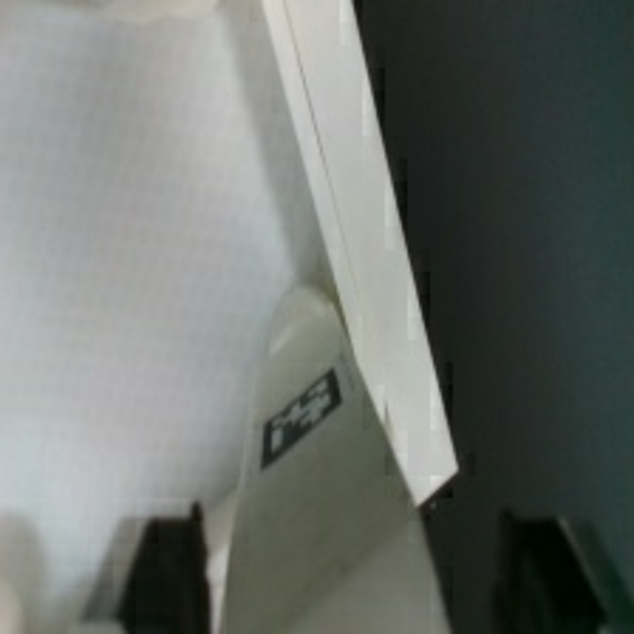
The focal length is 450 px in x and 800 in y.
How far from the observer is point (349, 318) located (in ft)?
0.56

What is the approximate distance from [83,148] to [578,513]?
24.9 cm

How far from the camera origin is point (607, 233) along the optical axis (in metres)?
0.20

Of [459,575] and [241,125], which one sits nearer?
[241,125]

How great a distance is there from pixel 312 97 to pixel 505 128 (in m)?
0.09

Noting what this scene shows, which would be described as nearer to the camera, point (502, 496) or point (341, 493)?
point (341, 493)

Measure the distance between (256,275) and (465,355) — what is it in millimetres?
99

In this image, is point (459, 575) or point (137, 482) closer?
point (137, 482)

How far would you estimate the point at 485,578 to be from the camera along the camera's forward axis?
0.754 feet

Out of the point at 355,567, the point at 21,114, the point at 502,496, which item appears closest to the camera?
the point at 355,567

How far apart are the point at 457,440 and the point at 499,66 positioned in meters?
0.10

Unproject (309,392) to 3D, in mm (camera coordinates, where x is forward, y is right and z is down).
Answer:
(120, -3, 12)

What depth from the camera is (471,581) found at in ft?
0.75

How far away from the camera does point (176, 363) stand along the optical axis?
195 millimetres

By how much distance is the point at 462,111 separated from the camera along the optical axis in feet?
0.63

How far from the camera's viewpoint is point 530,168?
7.78 inches

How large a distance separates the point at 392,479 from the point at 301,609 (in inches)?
0.76

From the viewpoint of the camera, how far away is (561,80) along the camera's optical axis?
19.2cm

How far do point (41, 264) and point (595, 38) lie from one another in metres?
0.24

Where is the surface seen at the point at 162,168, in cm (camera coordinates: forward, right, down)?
(18.2, -6.5, -3.3)

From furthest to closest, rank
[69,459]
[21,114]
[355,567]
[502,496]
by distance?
[502,496]
[69,459]
[21,114]
[355,567]

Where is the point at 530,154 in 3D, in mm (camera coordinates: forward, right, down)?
(196, 91, -39)

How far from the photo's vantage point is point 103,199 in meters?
0.18
